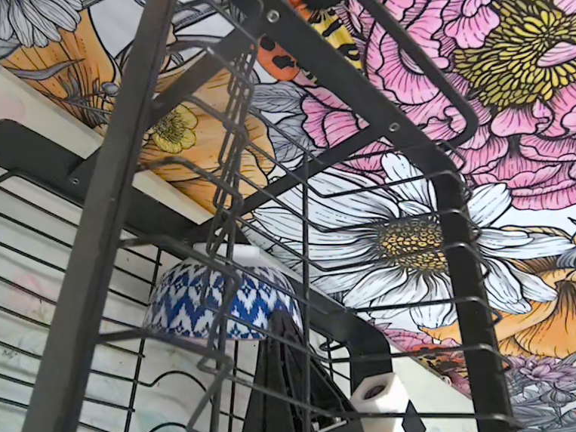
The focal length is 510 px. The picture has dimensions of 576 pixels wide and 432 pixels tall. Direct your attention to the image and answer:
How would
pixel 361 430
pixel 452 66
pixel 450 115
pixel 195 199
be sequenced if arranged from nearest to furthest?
pixel 361 430
pixel 452 66
pixel 450 115
pixel 195 199

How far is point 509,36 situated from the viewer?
35.8 cm

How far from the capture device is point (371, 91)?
26.5 centimetres

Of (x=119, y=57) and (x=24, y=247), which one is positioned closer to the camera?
(x=24, y=247)

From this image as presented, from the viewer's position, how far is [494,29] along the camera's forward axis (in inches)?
13.97

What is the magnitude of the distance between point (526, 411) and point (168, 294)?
0.724 metres

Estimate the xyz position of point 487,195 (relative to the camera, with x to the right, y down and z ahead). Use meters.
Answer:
(0.180, -0.018, 0.478)

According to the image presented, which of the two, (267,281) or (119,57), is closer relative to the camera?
(267,281)

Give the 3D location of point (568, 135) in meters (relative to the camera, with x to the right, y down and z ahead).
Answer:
(0.221, -0.061, 0.419)

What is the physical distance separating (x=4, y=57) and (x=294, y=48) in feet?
0.950

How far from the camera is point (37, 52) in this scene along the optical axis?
15.54 inches

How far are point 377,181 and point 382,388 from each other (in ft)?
0.565

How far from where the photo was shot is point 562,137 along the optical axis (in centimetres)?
42.2

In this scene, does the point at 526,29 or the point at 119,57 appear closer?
the point at 526,29

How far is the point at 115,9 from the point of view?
36.2cm

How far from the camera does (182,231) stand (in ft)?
1.277

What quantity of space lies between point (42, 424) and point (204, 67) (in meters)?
0.188

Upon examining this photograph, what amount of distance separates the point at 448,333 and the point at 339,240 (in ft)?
0.758

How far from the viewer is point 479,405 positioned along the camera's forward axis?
0.260m

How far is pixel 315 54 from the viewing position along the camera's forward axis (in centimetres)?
24.6

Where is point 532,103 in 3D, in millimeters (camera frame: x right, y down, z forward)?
(184, -81, 398)

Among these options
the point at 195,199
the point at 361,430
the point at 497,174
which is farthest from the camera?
the point at 195,199

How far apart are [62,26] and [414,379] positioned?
56.0cm
